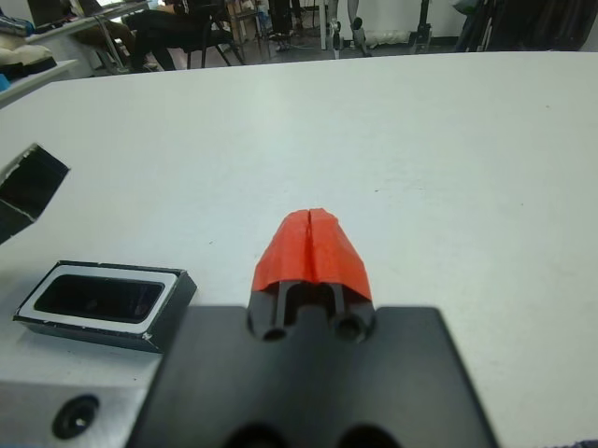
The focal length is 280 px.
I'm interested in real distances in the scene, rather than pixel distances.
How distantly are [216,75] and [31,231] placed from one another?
1.449 feet

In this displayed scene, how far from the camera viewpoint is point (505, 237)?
0.198 metres

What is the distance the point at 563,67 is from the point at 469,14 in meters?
3.051

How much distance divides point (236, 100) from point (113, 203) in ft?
0.859

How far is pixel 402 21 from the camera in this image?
2.837 metres

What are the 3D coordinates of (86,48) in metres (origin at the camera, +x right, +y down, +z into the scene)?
(-2.317, -2.025, 2.833)

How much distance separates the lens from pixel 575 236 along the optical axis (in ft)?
0.630

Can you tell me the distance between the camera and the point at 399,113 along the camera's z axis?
35.1 centimetres

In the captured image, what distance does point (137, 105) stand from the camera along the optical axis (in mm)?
480

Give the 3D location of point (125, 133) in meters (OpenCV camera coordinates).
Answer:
(-0.263, -0.155, 0.400)

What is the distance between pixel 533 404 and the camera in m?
0.128

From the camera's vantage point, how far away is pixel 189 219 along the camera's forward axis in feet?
0.819

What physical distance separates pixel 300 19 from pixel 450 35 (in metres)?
1.778

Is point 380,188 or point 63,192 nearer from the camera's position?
point 380,188

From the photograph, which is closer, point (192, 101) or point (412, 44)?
point (192, 101)

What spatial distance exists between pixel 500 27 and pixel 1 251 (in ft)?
9.528

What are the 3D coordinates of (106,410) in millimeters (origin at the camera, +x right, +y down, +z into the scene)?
(-108, 90, 146)

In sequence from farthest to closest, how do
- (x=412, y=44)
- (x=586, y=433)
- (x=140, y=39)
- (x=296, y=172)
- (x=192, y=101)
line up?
(x=412, y=44), (x=140, y=39), (x=192, y=101), (x=296, y=172), (x=586, y=433)

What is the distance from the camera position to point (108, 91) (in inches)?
22.19

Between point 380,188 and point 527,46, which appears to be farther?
point 527,46

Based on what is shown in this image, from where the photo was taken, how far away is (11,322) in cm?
19.2

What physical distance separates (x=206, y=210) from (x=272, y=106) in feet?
0.763

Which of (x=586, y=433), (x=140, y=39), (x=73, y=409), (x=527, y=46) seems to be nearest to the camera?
(x=586, y=433)
